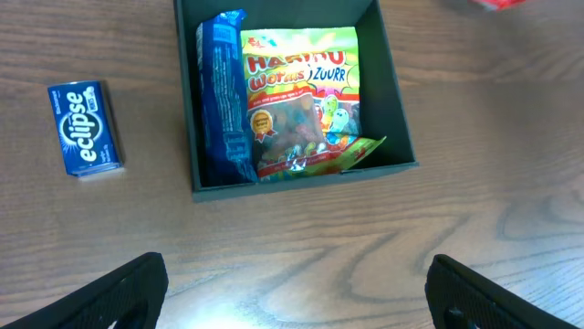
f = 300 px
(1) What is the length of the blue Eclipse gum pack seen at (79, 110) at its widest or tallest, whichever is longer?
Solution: 79 mm.
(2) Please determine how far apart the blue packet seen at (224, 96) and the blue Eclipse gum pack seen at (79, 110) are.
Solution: 121 mm.
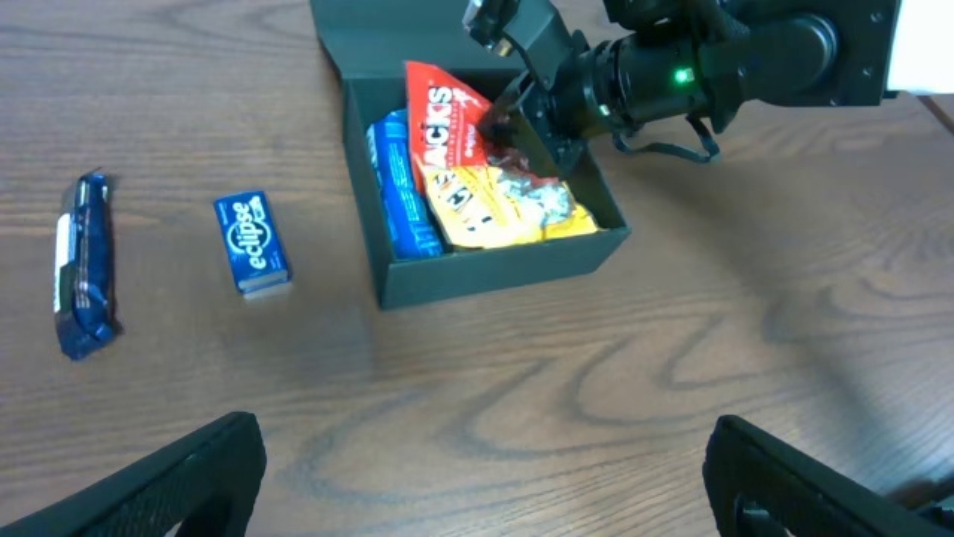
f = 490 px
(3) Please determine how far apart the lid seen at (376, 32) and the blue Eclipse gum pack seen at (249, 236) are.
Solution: 311 mm.
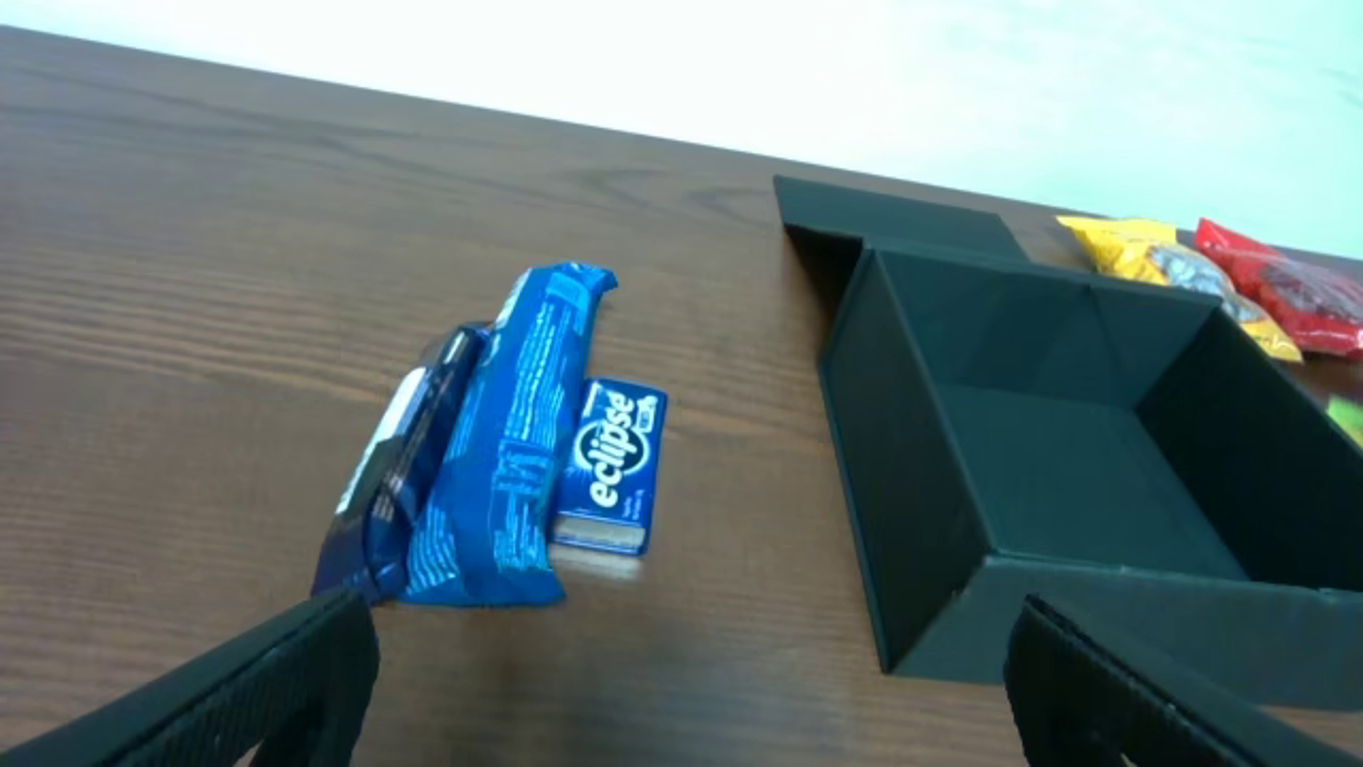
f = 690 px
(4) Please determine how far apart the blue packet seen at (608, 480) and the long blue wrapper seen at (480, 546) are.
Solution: 60 mm.
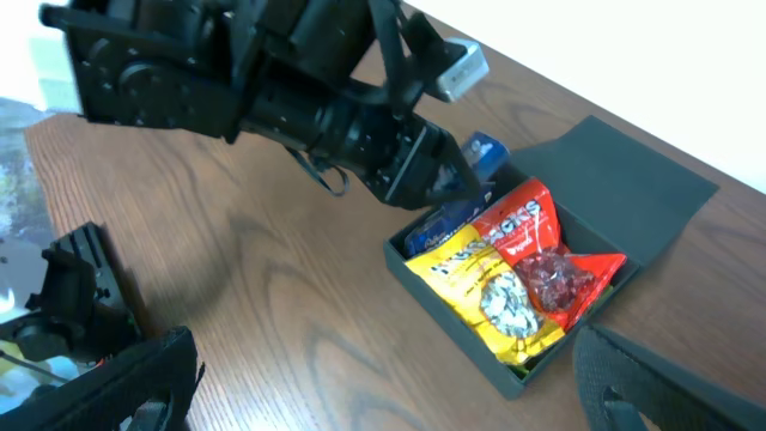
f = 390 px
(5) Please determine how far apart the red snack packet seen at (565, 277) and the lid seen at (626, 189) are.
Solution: 217 mm.
